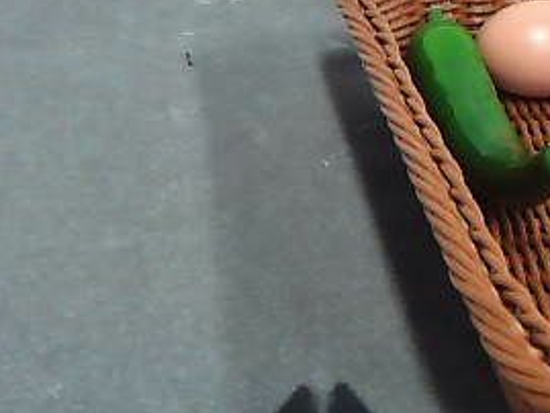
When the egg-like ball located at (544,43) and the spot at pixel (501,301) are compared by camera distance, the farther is the egg-like ball located at (544,43).
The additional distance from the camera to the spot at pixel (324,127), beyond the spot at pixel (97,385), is 134 mm.
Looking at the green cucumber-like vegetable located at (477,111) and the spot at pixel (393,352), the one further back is the green cucumber-like vegetable located at (477,111).
